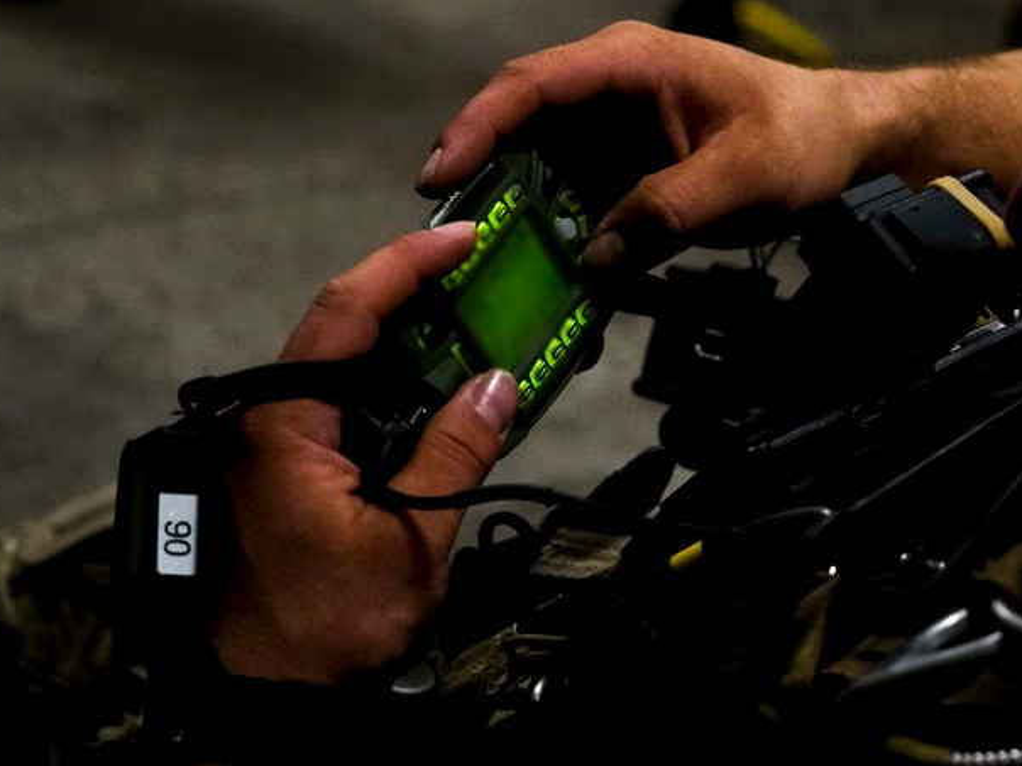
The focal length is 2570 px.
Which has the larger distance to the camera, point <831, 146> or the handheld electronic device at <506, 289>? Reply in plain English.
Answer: It's point <831, 146>.
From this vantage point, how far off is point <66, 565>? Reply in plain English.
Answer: That's 119.7 centimeters.
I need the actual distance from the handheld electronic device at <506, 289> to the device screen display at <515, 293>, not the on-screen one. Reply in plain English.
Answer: About 0.6 centimeters apart.
